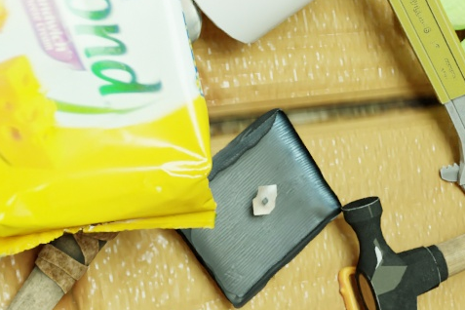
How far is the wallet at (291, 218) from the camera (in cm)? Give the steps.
Edges: (197, 257), (313, 158)
Real size ~ 10.2 cm
Apparent size = sqrt((313 - 197)**2 + (257 - 158)**2) = 153 px
Focal length ~ 890 px
Distance from the camera = focal length * real size / apparent size = 890 * 10.2 / 153 = 59.3 cm
